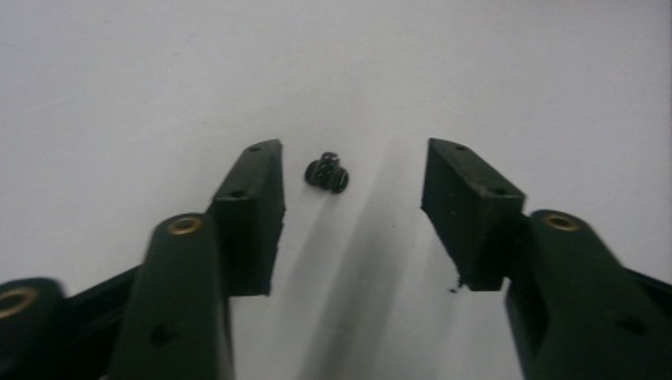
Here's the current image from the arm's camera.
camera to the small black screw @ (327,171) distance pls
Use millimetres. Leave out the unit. 176
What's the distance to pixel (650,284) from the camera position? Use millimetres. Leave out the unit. 68
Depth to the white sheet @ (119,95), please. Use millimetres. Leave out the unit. 160
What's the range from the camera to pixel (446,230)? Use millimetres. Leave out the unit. 99
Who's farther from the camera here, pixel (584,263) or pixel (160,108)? pixel (160,108)
